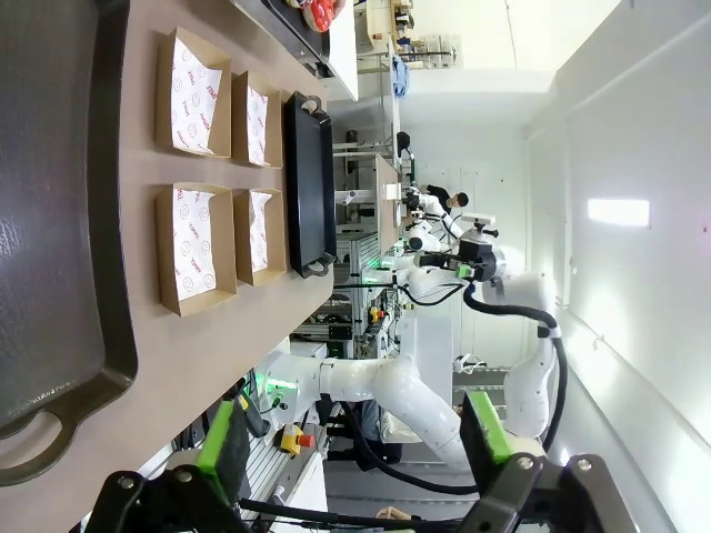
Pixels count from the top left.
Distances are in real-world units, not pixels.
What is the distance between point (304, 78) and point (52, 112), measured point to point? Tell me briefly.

Approximately 72.7 centimetres.

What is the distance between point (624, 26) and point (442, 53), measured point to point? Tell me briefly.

Approximately 215.7 centimetres.

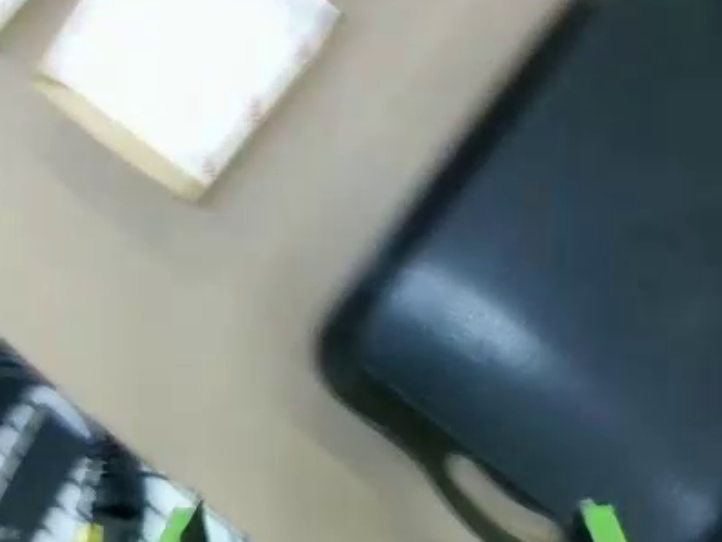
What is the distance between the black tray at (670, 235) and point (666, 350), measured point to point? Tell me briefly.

Approximately 6.8 centimetres.

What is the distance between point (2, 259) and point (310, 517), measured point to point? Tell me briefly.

Approximately 25.2 centimetres.

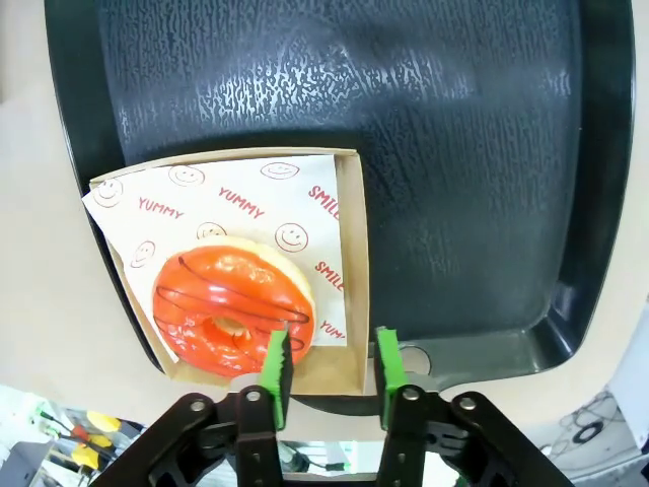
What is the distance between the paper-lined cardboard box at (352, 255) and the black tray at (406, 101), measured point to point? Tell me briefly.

Approximately 7.7 centimetres.

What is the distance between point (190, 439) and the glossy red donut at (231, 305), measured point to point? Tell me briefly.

Approximately 9.7 centimetres.

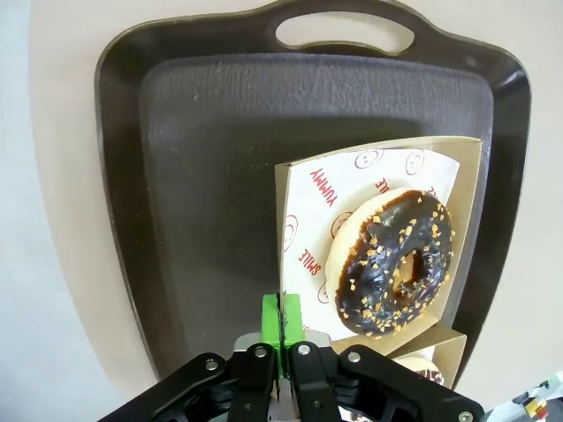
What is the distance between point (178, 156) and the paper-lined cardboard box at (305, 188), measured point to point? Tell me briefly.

Approximately 9.3 centimetres.

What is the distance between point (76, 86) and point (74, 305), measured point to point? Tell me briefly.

Approximately 17.1 centimetres.

